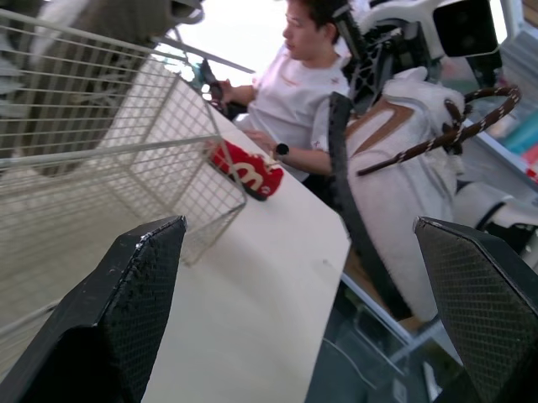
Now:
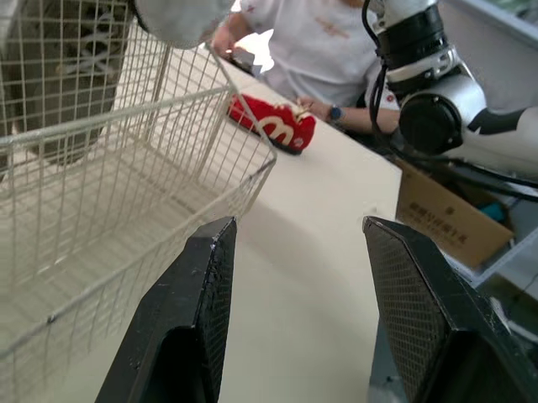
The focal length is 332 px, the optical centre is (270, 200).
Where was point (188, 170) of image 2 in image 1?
[165, 200]
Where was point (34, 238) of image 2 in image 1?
[14, 240]
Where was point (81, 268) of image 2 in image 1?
[55, 275]
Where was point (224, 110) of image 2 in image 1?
[208, 154]
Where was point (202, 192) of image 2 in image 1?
hidden
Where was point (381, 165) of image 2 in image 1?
[335, 222]
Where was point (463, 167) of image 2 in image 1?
hidden
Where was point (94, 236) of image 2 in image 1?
[70, 247]
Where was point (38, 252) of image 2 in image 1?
[16, 254]
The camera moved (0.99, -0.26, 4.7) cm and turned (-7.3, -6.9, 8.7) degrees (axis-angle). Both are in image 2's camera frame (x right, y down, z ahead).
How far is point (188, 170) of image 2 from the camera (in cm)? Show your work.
Same point in image 1: (165, 200)
Lens distortion: small
Corrected for the turn = (165, 200) rotated by (7.3, 6.9, -8.7) degrees = (205, 171)
Parallax in x = 205 − 188 = 17 px
Pixels from centre = 205 − 270 = -65 px
Depth = (focal length × move right − pixels from centre × move ahead) / parallax = (332 × 0.99 − (-65) × 4.7) / 17 = (328.68 − (-305.5)) / 17 = 634.18 / 17 = 37.3 cm
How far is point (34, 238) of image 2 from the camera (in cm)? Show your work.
Same point in image 1: (14, 240)
Lens distortion: small
Corrected for the turn = (14, 240) rotated by (7.3, 6.9, -8.7) degrees = (80, 228)
Parallax in x = 80 − 34 = 46 px
Pixels from centre = 80 − 270 = -190 px
Depth = (focal length × move right − pixels from centre × move ahead) / parallax = (332 × 0.99 − (-190) × 4.7) / 46 = (328.68 − (-893)) / 46 = 1221.68 / 46 = 26.6 cm
